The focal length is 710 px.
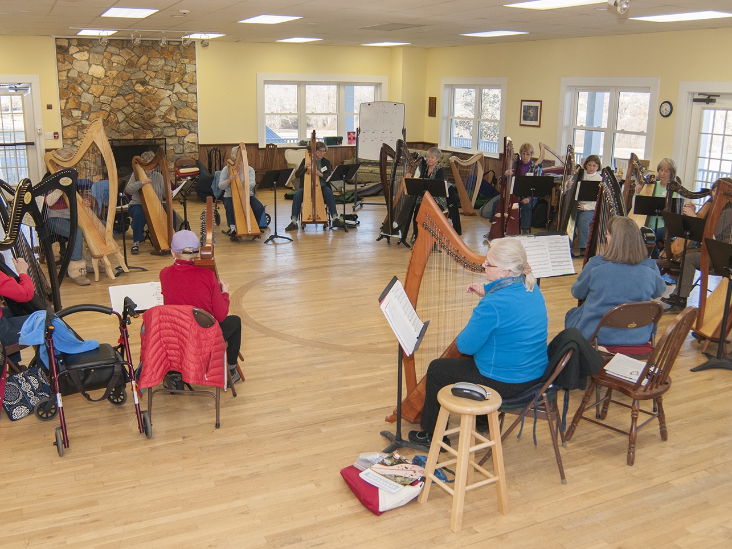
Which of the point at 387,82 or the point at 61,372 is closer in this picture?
the point at 61,372

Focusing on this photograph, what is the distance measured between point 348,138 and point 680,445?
38.1 feet

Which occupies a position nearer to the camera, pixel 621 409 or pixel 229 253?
pixel 621 409

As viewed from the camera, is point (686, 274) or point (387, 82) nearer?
point (686, 274)

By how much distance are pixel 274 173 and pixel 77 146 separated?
554 cm

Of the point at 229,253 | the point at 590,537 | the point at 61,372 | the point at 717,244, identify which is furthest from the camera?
the point at 229,253

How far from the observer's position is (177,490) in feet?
11.9

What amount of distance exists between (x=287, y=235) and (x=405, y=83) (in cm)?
623

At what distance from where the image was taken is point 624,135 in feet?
34.6

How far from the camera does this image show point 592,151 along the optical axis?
37.1 ft

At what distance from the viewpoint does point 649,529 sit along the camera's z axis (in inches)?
132

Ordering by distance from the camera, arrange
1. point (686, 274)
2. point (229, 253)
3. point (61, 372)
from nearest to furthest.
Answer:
point (61, 372) → point (686, 274) → point (229, 253)

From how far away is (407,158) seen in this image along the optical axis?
29.4 feet

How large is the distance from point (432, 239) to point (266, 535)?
64.1 inches

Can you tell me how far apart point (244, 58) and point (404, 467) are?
11396 millimetres

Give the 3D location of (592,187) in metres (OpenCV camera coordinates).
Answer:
(2.60, -1.00, 8.11)

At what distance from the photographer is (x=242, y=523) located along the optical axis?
3.35 metres

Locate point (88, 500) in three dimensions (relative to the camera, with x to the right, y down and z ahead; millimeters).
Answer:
(-1382, 1125, 3515)

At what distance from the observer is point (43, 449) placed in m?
4.00

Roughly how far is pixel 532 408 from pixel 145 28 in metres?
9.04

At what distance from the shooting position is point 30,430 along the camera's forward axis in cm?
422

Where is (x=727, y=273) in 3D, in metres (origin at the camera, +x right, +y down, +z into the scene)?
(2.66, -0.01, 5.21)

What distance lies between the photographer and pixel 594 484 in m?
3.74
